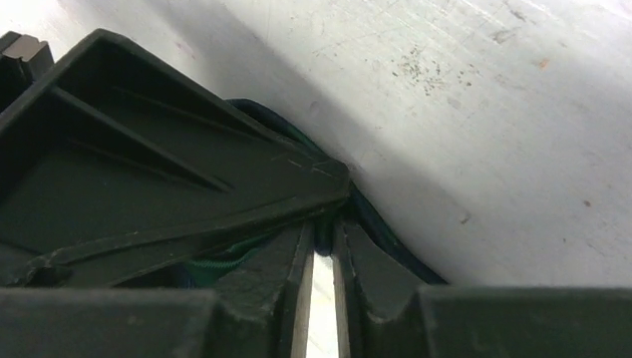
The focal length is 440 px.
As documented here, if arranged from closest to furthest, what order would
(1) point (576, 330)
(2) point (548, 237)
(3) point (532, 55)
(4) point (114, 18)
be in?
(1) point (576, 330)
(3) point (532, 55)
(2) point (548, 237)
(4) point (114, 18)

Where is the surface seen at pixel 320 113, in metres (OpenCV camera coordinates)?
(0.002, -0.020, 0.132)

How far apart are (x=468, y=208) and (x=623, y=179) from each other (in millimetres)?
38

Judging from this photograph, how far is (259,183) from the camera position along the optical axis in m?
0.122

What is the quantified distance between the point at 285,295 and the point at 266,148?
6.0 centimetres

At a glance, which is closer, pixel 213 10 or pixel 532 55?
pixel 532 55

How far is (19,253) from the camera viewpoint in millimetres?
85

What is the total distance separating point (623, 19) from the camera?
6.4cm

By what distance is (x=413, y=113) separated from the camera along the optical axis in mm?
106

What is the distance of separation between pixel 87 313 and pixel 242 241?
0.083 meters

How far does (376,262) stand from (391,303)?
2.4 cm

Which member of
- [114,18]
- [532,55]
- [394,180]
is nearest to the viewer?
[532,55]

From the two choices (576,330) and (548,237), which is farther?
(548,237)

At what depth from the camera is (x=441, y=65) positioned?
0.092 meters

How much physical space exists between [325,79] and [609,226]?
77 mm

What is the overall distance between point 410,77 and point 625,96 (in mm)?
43

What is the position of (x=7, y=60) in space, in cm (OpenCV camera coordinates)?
(-7.7, -3.0, 11.0)

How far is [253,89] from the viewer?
0.150 metres

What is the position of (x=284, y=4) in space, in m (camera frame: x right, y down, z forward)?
(-0.008, -0.047, 0.115)

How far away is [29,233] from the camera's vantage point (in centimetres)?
9.5

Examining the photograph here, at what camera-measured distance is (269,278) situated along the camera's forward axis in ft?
0.280

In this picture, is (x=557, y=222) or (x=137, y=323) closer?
(x=137, y=323)

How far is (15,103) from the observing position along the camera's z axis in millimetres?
96
